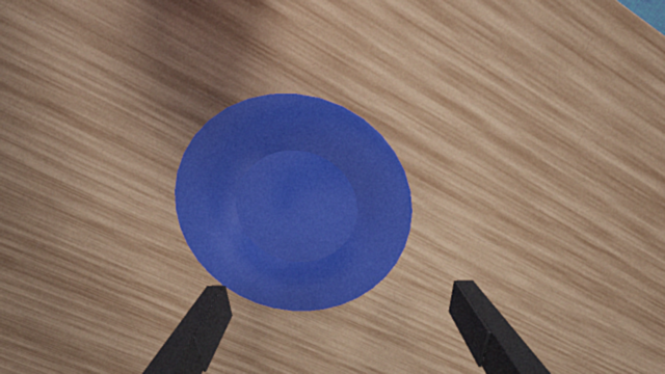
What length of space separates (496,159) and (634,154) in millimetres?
83

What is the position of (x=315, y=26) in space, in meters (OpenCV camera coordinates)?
(-0.010, -0.089, 0.132)

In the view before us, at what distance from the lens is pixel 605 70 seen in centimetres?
13.3

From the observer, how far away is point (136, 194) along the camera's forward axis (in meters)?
0.169

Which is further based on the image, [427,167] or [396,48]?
[427,167]

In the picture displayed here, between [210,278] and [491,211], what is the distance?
218mm

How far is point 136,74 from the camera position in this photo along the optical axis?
0.143 metres

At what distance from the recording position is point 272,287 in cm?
17.5

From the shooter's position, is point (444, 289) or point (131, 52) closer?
point (131, 52)

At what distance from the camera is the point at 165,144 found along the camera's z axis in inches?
6.16

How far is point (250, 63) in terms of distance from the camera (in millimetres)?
139

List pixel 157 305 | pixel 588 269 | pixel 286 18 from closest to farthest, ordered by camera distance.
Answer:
pixel 286 18 → pixel 588 269 → pixel 157 305

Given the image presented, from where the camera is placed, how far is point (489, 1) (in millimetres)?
125

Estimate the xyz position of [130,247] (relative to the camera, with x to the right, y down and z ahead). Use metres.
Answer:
(-0.157, 0.047, 0.184)

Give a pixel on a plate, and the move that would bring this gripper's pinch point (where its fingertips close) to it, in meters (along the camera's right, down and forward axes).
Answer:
[293,202], offset (-0.030, -0.043, 0.048)

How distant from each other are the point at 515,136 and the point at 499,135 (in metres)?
0.010

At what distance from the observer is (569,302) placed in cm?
18.6

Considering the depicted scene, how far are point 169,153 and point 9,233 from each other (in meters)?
0.155
